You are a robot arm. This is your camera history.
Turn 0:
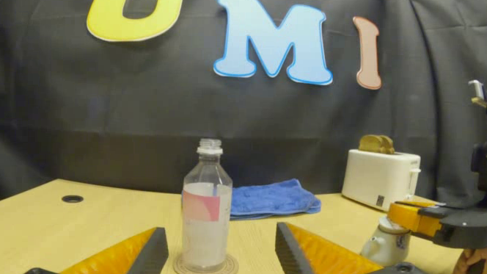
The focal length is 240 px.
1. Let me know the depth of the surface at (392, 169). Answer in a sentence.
The camera is separated from the surface at (392, 169) by 52.8 centimeters.
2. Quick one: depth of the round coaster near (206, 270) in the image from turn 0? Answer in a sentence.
Seen from the camera, the round coaster near (206, 270) in the image from turn 0 lies at a depth of 28.8 centimeters.
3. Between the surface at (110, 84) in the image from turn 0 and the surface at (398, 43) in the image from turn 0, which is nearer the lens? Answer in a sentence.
Of the surface at (398, 43) in the image from turn 0 and the surface at (110, 84) in the image from turn 0, nearest the camera position is the surface at (110, 84) in the image from turn 0.
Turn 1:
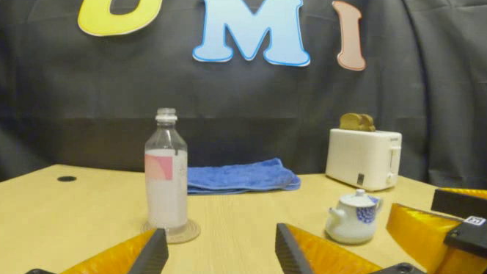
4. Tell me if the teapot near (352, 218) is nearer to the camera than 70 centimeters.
Yes
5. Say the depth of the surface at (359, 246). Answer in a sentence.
The surface at (359, 246) sits 28.7 centimeters from the camera.
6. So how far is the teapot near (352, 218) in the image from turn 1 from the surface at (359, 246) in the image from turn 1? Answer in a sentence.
The teapot near (352, 218) in the image from turn 1 and the surface at (359, 246) in the image from turn 1 are 5.7 centimeters apart.
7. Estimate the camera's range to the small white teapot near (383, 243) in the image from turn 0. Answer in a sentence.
The distance between the lens and the small white teapot near (383, 243) in the image from turn 0 is 28.3 centimeters.
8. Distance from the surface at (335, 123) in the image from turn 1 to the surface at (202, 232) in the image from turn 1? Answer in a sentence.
The real-world distance between the surface at (202, 232) in the image from turn 1 and the surface at (335, 123) in the image from turn 1 is approximately 63.1 centimeters.
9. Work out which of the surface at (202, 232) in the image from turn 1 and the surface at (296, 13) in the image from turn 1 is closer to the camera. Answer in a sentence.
Between the surface at (202, 232) in the image from turn 1 and the surface at (296, 13) in the image from turn 1, the one closer to the camera is the surface at (202, 232) in the image from turn 1.
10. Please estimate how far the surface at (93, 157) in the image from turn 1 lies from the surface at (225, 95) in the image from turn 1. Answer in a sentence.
The estimated distance from the surface at (225, 95) in the image from turn 1 to the surface at (93, 157) in the image from turn 1 is 49.0 centimeters.
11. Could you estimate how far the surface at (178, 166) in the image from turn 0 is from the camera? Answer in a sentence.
The scene depth at the surface at (178, 166) in the image from turn 0 is 65.3 centimeters.
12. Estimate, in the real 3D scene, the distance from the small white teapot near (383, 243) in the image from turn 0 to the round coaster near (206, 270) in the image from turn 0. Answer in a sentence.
Going straight from the small white teapot near (383, 243) in the image from turn 0 to the round coaster near (206, 270) in the image from turn 0 covers 27.5 centimeters.
